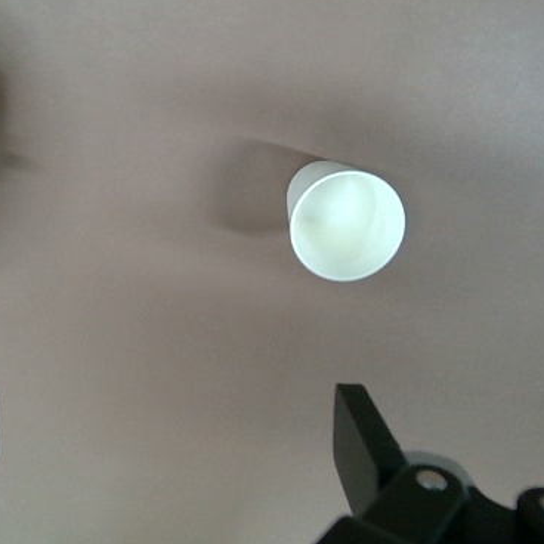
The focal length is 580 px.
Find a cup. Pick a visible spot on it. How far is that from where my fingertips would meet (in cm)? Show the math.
Where the fingertips would meet: at (165, 415), depth ≈ 16.4 cm
Cup: at (346, 213), depth ≈ 40.5 cm
Ahead = object depth − fingertip depth = 40.5 − 16.4 = 24.1 cm
Right of the fingertips ≈ 11.3 cm
Down from the fingertips ≈ -5.2 cm
Total distance = √(ahead² + right² + down²) = √(24.1² + 11.3² + (-5.2)²) = 27.1 cm
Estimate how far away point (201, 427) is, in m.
0.519
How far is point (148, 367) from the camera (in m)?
0.502
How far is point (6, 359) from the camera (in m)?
0.498
